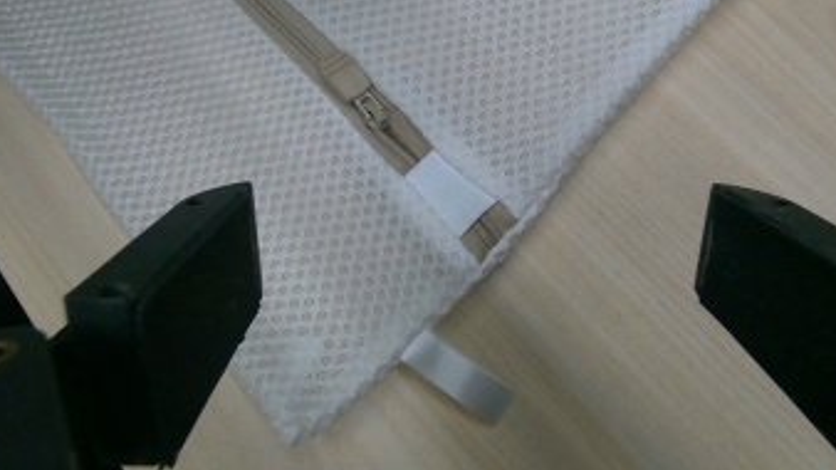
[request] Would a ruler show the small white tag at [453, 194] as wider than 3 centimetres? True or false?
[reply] False
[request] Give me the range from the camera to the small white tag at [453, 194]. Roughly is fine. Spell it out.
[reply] Sixteen centimetres
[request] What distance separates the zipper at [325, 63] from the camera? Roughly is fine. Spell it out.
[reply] Seventeen centimetres
